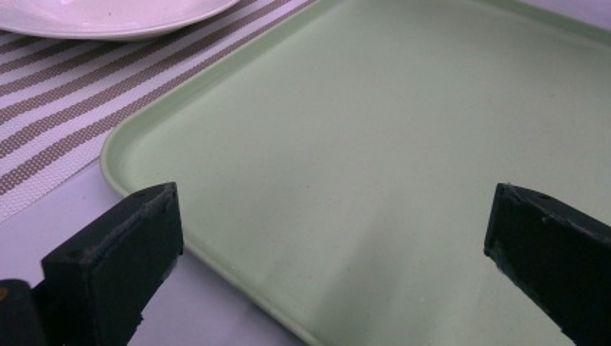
(1) whats closer to the camera the tray near x=375, y=144 or the spot at pixel x=592, y=232
Solution: The spot at pixel x=592, y=232.
(2) In three-dimensional space, how far apart are the spot at pixel x=470, y=229 and the tray near x=375, y=144? Give it in centimetres.
Solution: 7.2 centimetres.
(3) For this image, determine the depth of the spot at pixel x=391, y=29. Give it in centimetres.
Solution: 28.0 centimetres.
(4) Which of the spot at pixel x=206, y=88 and the spot at pixel x=88, y=299 is at the greater distance from the camera?
Solution: The spot at pixel x=206, y=88.
